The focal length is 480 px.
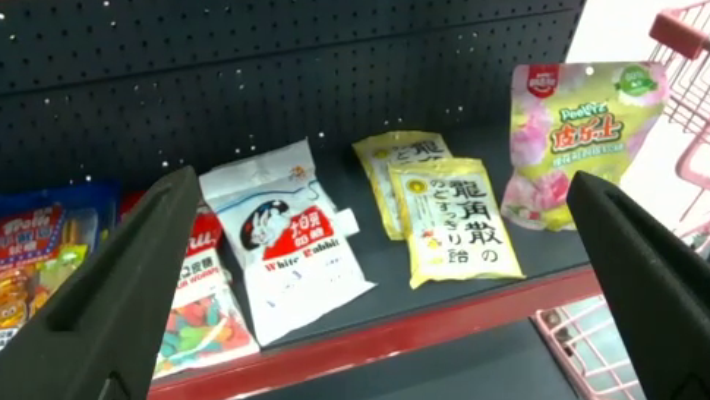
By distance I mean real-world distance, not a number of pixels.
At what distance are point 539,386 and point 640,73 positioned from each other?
0.585m

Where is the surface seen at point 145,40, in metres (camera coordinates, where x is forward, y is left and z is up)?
(0.533, 0.235, 0.178)

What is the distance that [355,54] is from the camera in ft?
2.041

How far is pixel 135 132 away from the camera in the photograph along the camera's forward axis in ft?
1.962

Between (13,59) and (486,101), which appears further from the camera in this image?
(486,101)

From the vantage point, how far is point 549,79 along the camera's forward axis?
20.76 inches

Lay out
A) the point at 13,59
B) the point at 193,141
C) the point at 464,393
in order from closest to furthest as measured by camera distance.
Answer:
the point at 13,59, the point at 193,141, the point at 464,393

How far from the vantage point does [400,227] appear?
592 millimetres

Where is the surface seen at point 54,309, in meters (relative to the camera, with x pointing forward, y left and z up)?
(0.080, 0.051, -0.019)

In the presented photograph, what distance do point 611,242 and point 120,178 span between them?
64.0 cm

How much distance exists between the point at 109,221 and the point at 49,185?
10.3 cm

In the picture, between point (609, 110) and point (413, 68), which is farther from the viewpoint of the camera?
point (413, 68)

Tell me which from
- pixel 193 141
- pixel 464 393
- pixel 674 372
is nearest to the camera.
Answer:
pixel 674 372

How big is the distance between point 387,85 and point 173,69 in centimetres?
27.9

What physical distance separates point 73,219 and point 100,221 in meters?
0.031

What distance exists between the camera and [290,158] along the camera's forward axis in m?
0.613

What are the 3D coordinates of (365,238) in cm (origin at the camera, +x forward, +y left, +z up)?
(59.1, -1.1, -4.8)

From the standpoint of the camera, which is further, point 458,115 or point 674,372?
point 458,115

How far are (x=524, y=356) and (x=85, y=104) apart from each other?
0.829m

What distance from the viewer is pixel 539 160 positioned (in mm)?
552

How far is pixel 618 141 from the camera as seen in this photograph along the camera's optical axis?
1.797ft

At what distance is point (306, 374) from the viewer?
51.3cm

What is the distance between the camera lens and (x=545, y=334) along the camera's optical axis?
36.00 inches
